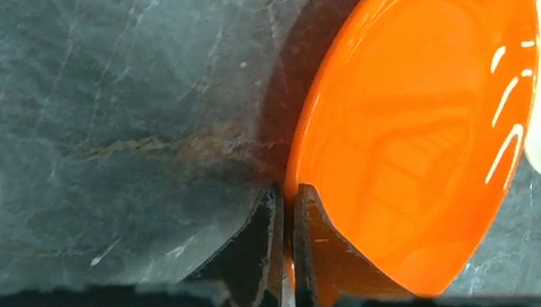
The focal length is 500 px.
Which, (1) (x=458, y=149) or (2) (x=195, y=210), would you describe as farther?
(1) (x=458, y=149)

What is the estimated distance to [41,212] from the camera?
0.375 feet

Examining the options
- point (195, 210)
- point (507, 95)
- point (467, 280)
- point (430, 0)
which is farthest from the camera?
point (467, 280)

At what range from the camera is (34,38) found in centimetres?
10.5

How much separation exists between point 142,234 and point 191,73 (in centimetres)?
4.4

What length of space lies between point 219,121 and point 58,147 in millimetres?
43

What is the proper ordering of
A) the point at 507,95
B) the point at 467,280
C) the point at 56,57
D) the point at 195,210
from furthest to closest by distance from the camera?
1. the point at 467,280
2. the point at 507,95
3. the point at 195,210
4. the point at 56,57

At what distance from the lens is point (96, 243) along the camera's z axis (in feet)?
0.410

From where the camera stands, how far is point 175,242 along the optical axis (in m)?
0.140

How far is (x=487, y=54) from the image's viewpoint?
20.4 cm

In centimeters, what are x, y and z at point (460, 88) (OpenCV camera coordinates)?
(8.1, -2.7, 20.5)

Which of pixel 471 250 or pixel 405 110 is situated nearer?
pixel 405 110

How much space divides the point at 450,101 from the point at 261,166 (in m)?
0.096

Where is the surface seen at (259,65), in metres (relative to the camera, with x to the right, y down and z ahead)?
(-0.003, -0.026, 0.144)

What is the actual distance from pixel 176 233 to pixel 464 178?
0.140 metres

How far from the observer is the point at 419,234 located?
212 millimetres

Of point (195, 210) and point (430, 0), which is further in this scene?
point (430, 0)

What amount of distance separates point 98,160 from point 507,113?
0.175 metres

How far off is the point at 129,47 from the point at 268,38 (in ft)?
0.139

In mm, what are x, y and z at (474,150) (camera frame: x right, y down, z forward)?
(92, -1, 219)

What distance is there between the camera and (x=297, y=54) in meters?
0.153

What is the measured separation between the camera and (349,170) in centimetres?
17.3

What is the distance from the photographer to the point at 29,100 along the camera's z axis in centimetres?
10.7
